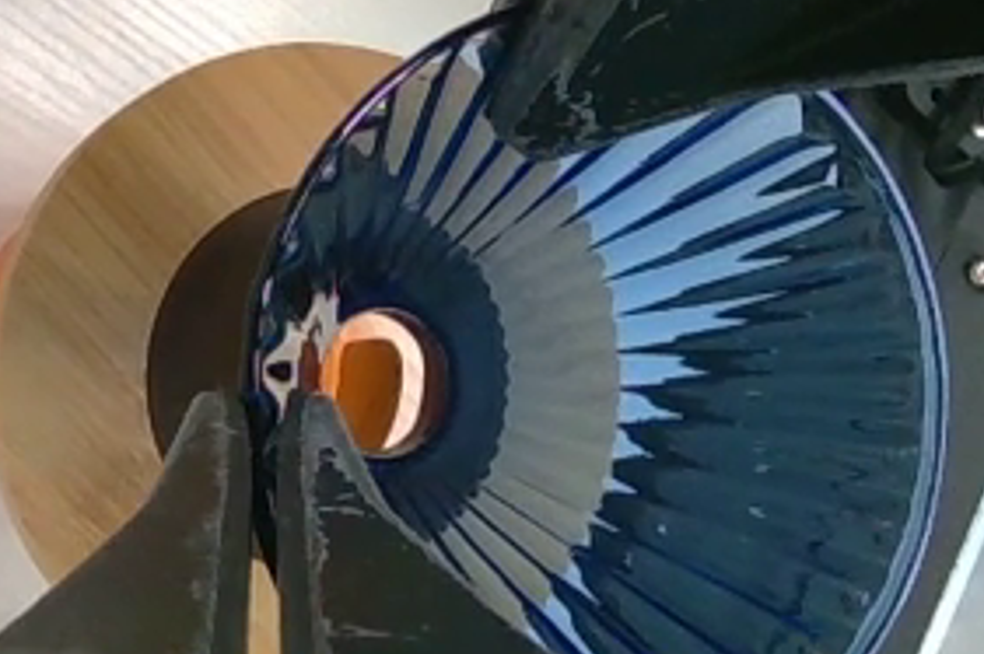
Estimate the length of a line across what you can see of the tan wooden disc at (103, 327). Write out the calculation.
True span ~ 8.8 cm
Edges: (8, 493), (263, 51)
Span in pixels = sqrt((263 - 8)**2 + (493 - 51)**2) = 510 px
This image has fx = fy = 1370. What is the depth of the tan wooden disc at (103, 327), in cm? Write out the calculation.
Depth = focal length * true span / span in pixels = 1370 * 8.8 / 510 = 23.6 cm
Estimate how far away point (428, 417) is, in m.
0.22
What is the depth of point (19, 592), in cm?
35.9
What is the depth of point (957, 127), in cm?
47.6
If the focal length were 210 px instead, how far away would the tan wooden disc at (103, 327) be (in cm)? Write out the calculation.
Depth = focal length * true span / span in pixels = 210 * 8.8 / 510 = 3.6 cm
